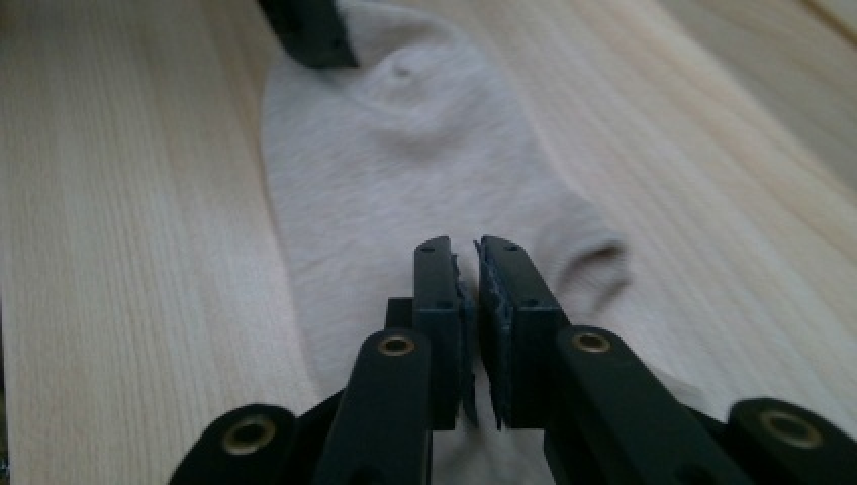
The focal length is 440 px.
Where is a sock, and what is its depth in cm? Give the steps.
Position in the image: (405, 164)
Opposite edges: (275, 213), (535, 143)
Size in the image = √((535 − 275)² + (213 − 143)²) = 269 px
Actual size ≈ 8.4 cm
Distance = focal length × actual size ÷ size in the image = 440 × 8.4 ÷ 269 = 13.7 cm
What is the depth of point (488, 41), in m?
0.16
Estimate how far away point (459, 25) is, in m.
0.16
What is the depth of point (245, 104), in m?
0.15
